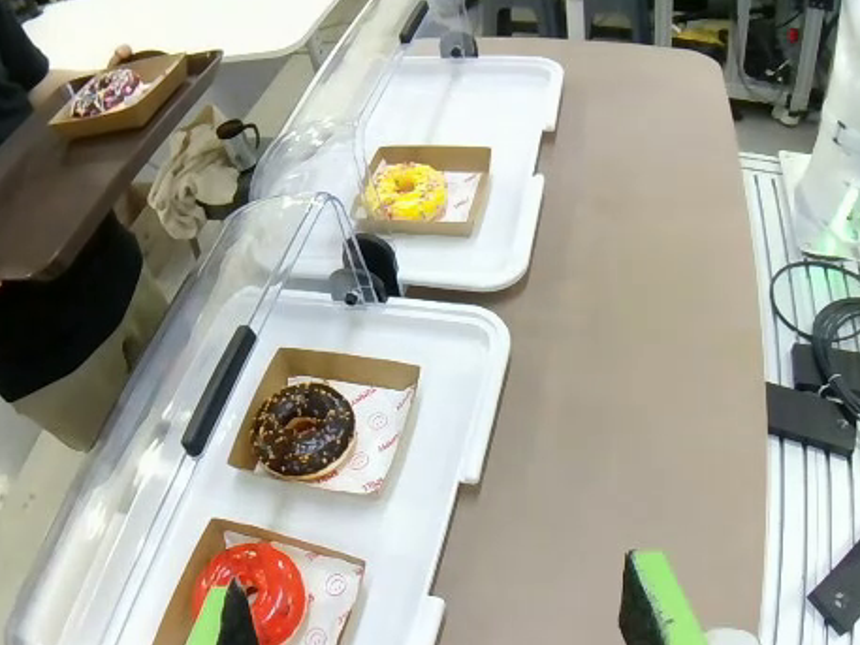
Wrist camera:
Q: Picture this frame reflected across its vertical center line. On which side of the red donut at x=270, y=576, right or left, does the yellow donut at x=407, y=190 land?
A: left
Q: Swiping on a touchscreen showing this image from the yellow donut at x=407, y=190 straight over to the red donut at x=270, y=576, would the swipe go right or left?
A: left
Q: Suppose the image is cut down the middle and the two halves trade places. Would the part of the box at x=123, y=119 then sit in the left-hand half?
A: no
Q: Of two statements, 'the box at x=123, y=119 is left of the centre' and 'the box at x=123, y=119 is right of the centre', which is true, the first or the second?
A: the first
